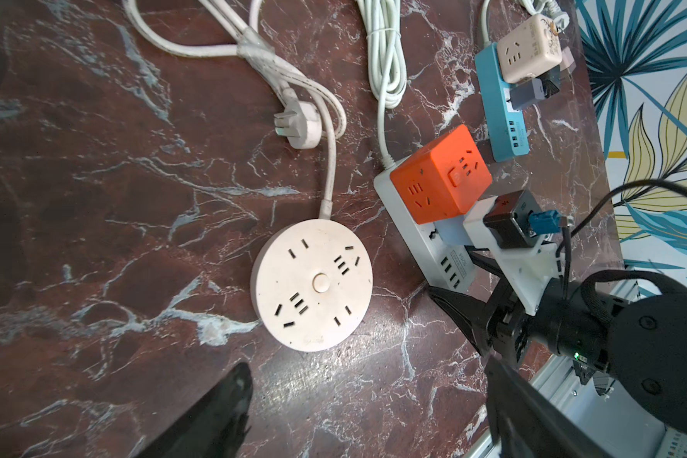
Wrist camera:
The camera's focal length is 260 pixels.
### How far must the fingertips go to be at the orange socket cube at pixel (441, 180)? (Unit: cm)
About 16.0 centimeters

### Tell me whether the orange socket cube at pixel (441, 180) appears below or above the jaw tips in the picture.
Above

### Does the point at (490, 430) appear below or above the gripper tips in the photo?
Below

